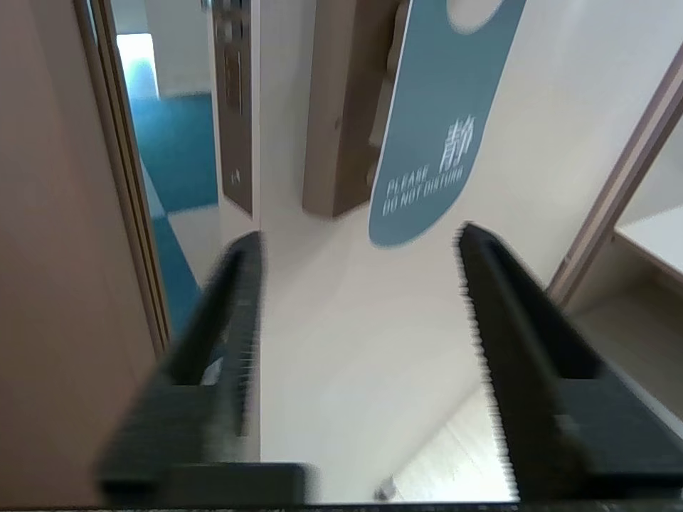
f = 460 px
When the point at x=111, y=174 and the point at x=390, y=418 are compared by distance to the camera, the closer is the point at x=111, y=174.
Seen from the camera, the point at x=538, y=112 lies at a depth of 551mm.
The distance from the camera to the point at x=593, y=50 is 566mm.
